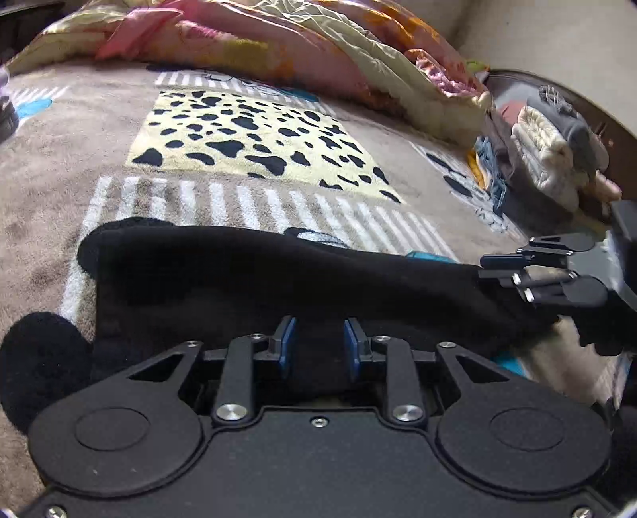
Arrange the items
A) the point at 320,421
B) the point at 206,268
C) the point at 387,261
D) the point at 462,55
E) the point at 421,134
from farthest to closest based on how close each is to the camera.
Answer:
1. the point at 462,55
2. the point at 421,134
3. the point at 387,261
4. the point at 206,268
5. the point at 320,421

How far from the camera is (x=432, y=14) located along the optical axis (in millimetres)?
1308

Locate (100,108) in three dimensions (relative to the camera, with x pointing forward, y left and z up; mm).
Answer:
(263, 278, 187)

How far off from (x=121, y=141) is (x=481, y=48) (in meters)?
2.011

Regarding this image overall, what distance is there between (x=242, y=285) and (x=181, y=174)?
13.0 centimetres

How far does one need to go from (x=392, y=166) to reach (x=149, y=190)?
337 millimetres

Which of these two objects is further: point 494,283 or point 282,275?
point 494,283

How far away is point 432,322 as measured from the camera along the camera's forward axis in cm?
19.7

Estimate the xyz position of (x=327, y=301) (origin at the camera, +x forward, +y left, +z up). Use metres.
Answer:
(0.175, -0.005, -0.027)

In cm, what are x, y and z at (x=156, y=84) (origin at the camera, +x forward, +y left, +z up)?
(37.0, 26.6, 28.0)

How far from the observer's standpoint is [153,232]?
0.452ft

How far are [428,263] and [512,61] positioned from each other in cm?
174.9

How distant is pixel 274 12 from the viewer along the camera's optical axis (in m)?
0.524

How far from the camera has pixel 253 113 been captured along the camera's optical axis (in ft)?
1.234

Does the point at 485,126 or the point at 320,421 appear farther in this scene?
the point at 485,126

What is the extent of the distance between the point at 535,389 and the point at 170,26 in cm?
75.6

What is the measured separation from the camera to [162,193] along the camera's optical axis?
0.649 feet

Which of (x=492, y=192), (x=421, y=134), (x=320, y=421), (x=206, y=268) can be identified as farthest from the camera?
(x=421, y=134)

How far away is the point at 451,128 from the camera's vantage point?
71.8 centimetres

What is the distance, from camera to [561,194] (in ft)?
1.562

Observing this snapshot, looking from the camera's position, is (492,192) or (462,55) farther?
(462,55)

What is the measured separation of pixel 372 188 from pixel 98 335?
30.5 cm

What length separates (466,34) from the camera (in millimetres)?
1376
